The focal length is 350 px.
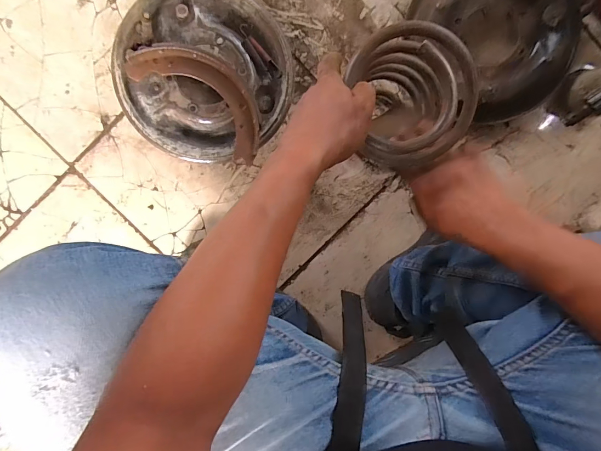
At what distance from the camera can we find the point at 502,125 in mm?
612

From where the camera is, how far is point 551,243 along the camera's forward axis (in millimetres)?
295

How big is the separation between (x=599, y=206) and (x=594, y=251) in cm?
47.2

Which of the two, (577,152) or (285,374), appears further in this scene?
(577,152)

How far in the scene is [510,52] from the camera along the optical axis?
562mm

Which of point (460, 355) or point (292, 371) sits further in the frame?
point (460, 355)

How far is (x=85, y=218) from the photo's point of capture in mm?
643

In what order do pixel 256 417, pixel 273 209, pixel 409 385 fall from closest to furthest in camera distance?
pixel 273 209 → pixel 256 417 → pixel 409 385

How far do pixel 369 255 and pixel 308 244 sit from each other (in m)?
0.114

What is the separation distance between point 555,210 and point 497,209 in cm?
41.1

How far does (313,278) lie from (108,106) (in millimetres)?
463

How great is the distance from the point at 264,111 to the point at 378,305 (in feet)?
1.226

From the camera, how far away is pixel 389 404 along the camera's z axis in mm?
329

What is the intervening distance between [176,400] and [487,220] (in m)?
0.294

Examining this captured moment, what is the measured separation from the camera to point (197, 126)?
586mm

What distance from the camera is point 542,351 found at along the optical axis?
1.057 ft

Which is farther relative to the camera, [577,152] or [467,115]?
[577,152]

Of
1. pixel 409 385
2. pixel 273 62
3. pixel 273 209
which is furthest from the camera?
pixel 273 62

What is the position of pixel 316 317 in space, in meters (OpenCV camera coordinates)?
(0.030, 0.167, 0.649)

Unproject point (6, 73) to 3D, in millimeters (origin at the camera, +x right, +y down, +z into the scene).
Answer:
(-489, -254, 602)

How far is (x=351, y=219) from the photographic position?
2.090 ft

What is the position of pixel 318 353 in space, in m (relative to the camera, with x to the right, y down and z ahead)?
(0.017, 0.119, 0.335)

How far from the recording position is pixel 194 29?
546mm
